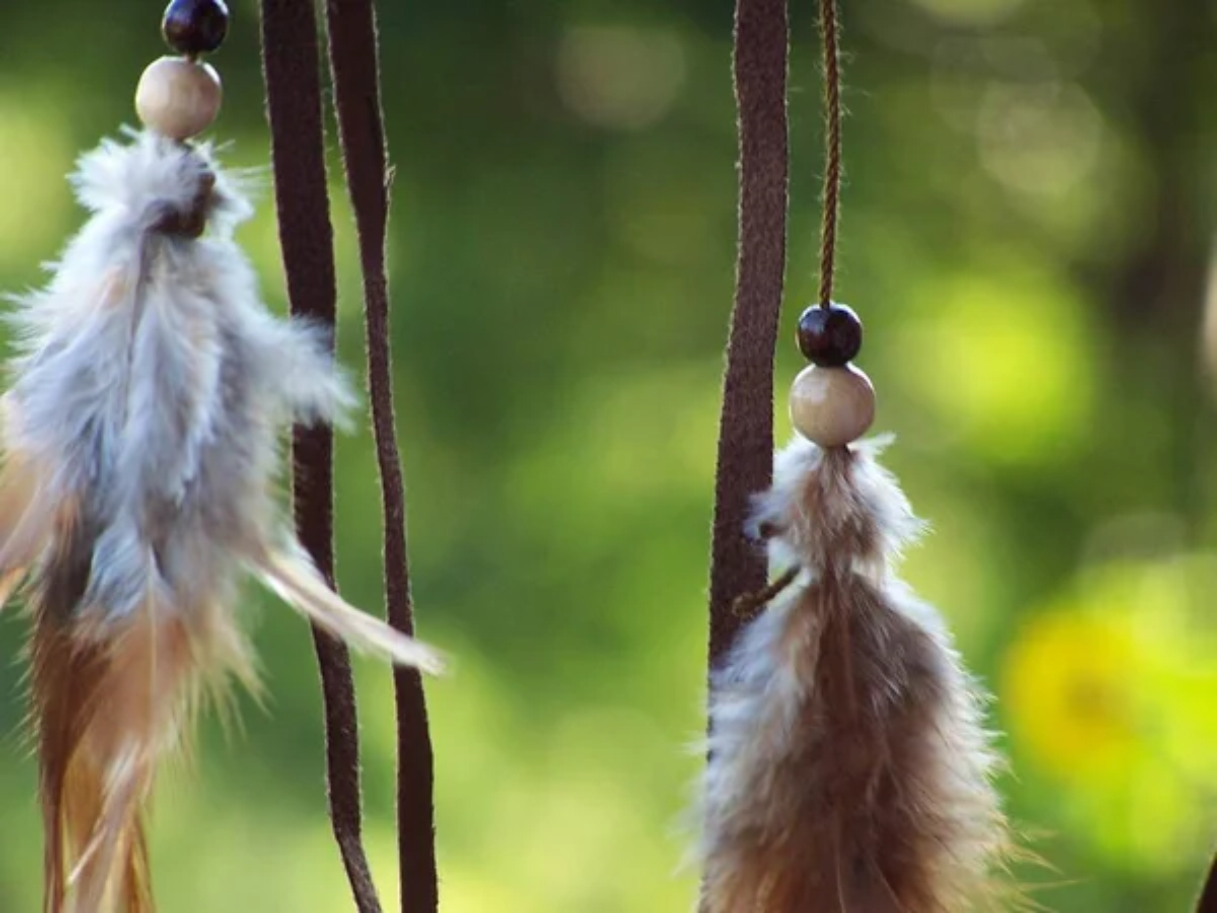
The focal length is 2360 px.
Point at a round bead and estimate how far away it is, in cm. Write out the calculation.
Pixel: (179, 98)
Edges: (136, 104), (222, 92)
Apparent size = √((222 - 136)² + (104 - 92)²) = 87 px
True size ≈ 1.0 cm
Distance from the camera = focal length · true size / apparent size = 2360 · 1.0 / 87 = 27.1 cm
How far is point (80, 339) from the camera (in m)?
0.27
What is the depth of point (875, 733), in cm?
26.7
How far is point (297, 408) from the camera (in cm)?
26.6
